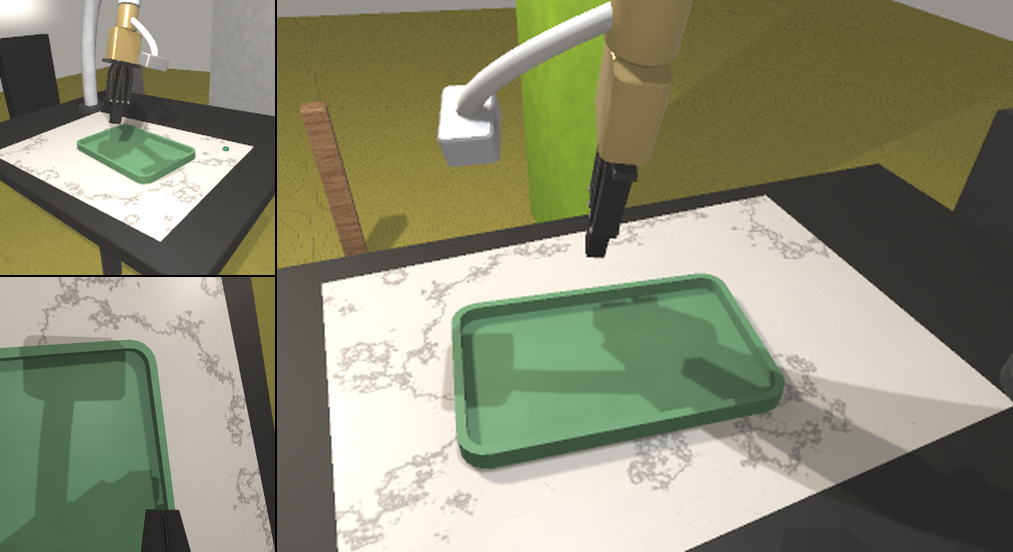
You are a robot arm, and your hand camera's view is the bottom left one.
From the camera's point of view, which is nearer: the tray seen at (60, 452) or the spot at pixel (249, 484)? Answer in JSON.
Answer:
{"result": "tray seen at (60, 452)"}
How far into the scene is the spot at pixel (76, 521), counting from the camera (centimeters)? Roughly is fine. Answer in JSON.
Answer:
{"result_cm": 21}
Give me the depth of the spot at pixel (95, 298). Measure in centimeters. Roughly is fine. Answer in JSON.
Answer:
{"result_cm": 20}
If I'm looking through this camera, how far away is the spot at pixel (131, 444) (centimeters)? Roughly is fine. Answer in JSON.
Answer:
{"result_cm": 21}
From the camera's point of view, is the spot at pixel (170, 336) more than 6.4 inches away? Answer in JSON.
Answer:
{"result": true}
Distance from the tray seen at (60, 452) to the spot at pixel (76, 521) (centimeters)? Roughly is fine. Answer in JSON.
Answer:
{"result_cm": 7}
